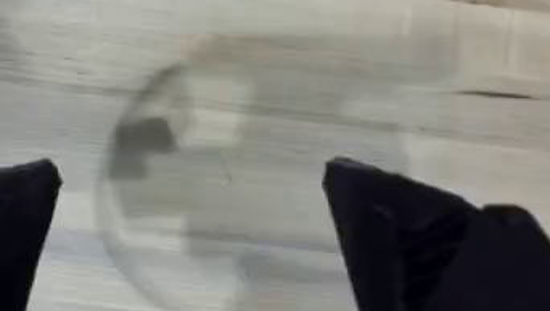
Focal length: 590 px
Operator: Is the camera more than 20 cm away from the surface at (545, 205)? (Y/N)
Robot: Y
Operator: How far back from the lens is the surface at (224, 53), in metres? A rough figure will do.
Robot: Close to 0.39 m.
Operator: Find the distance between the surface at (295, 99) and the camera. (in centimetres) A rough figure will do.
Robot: The surface at (295, 99) sits about 40 cm away.
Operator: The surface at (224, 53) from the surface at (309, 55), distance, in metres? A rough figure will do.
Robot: 0.06 m
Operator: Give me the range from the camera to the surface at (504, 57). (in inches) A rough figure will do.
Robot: 17 in.
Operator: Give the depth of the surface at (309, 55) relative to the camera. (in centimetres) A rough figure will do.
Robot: Looks like 40 cm.
